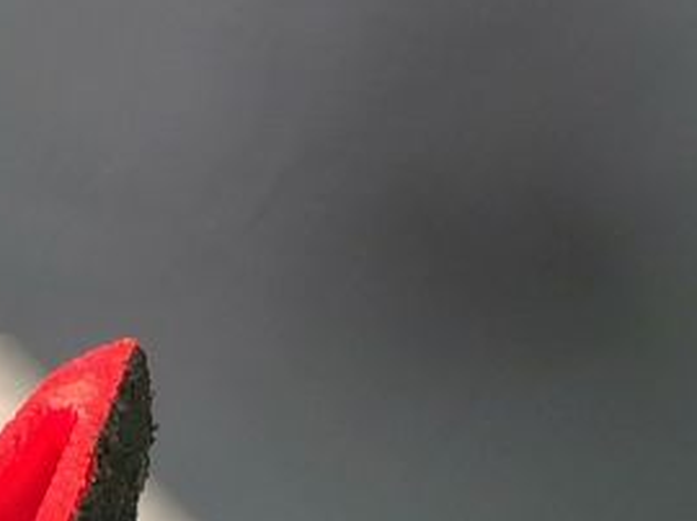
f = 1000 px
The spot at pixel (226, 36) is 0.0 in above the table.
